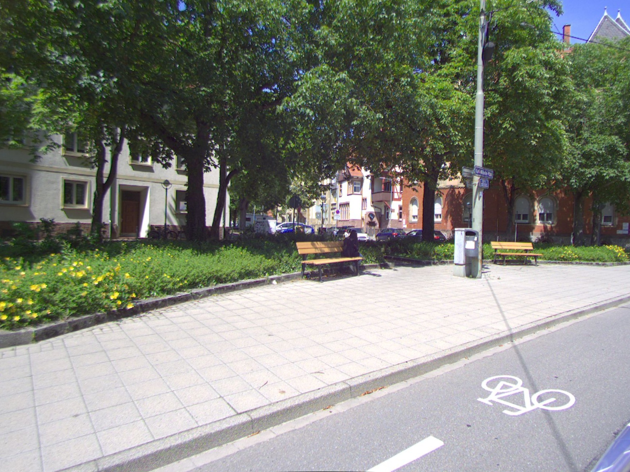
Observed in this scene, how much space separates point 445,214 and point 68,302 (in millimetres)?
35257

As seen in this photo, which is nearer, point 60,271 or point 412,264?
point 60,271

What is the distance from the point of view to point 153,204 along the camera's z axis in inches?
1058

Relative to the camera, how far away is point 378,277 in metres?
9.53

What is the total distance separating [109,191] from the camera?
24.8 meters

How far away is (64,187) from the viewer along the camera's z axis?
27.4m

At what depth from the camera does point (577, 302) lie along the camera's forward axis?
307 inches

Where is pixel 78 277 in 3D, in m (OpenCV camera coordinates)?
(-2.96, 0.50, 5.00)

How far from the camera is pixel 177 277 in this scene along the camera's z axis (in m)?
6.46

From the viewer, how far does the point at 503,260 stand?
1500 cm

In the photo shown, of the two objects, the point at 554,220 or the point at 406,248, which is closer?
the point at 406,248

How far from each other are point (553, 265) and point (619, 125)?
982cm

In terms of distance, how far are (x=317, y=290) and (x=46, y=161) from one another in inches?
856

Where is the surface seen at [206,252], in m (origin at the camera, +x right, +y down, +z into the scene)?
(-2.60, 0.37, 9.47)

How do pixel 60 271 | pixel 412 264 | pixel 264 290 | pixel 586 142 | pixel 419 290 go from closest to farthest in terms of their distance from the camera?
1. pixel 60 271
2. pixel 264 290
3. pixel 419 290
4. pixel 412 264
5. pixel 586 142

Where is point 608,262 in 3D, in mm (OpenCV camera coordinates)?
(12270, 1077, 15995)

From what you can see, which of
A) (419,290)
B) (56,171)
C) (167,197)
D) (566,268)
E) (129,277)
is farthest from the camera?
(167,197)

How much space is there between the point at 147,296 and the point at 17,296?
5.42ft

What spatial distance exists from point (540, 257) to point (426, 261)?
6.06m

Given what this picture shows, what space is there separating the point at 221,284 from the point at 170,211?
22268mm

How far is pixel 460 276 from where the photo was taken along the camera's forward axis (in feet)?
35.1

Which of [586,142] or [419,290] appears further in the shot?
[586,142]

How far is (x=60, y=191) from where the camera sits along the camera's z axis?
22927 mm
